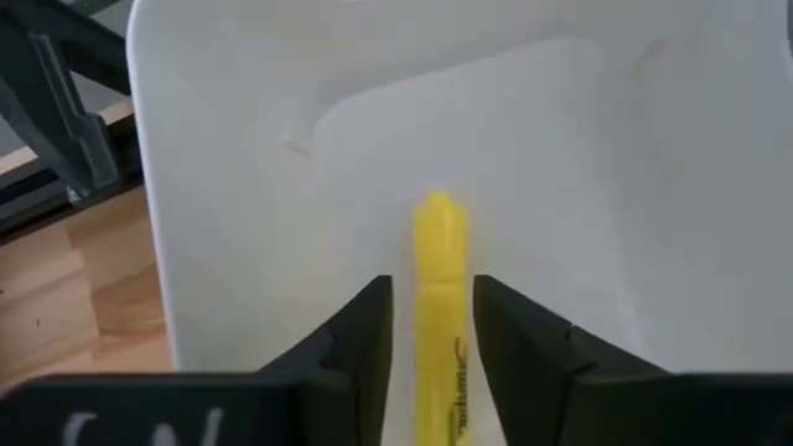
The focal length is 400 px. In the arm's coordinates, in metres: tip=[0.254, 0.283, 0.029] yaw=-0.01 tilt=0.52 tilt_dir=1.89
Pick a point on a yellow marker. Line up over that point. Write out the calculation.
Yellow marker: pixel (441, 285)
Going straight down, the gripper lands at: (439, 295)
Gap right in the image ≈ 0.001 m
Gap up in the image ≈ 0.003 m
Image right, in the arm's axes = (cos(yaw), sin(yaw)) = (cos(-0.01), sin(-0.01)) = (1.000, -0.010)
Image up, in the arm's axes = (-sin(yaw), cos(yaw)) = (0.010, 1.000)
Move = gap right × image right + gap up × image up = 0.001 × (1.000, -0.010) + 0.003 × (0.010, 1.000) = (0.001, 0.003) m
Goal = tip + move = (0.254, 0.283) + (0.001, 0.003) = (0.255, 0.286) m
Distance to move = √(0.001² + 0.003²) = 0.003 m
Lined up before the move (within 0.02 m)? 0.003 < 0.02, so yes
